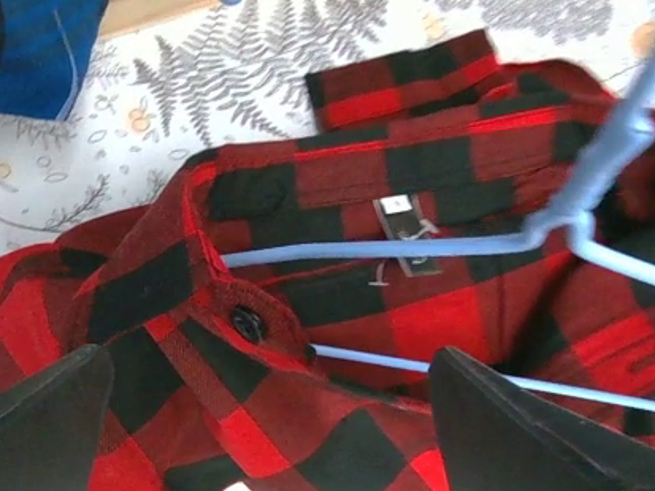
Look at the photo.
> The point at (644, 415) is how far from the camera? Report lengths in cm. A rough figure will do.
27 cm.
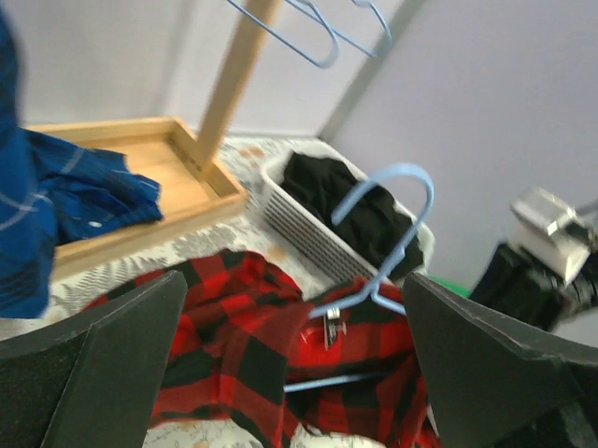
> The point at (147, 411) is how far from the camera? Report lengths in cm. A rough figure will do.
11 cm.
